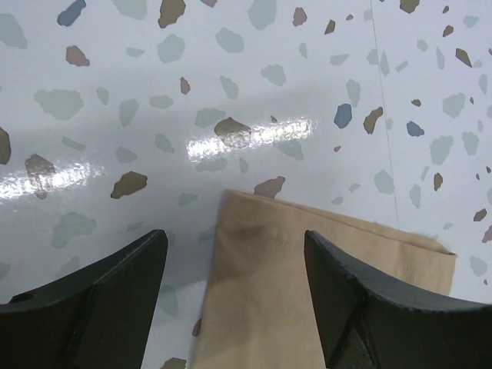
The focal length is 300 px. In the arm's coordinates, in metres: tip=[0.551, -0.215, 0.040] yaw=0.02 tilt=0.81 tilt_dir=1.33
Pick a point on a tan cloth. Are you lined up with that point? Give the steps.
Tan cloth: at (258, 323)
Where the gripper would land if lowered straight down: (225, 227)
Error right in the image ≈ 0.021 m
Error up in the image ≈ -0.061 m
Image right, in the arm's axes = (cos(yaw), sin(yaw)) = (cos(0.02), sin(0.02)) = (1.000, 0.020)
Image up, in the arm's axes = (-sin(yaw), cos(yaw)) = (-0.020, 1.000)
Move = error right · image right + error up · image up = 0.021 · (1.000, 0.020) + (-0.061) · (-0.020, 1.000) = (0.022, -0.061) m
Target = tip + move = (0.551, -0.215) + (0.022, -0.061) = (0.573, -0.276) m
Length of the move = √(0.022² + (-0.061)²) = 0.065 m
Lined up (within 0.02 m)? 0.065 ≥ 0.02, so no
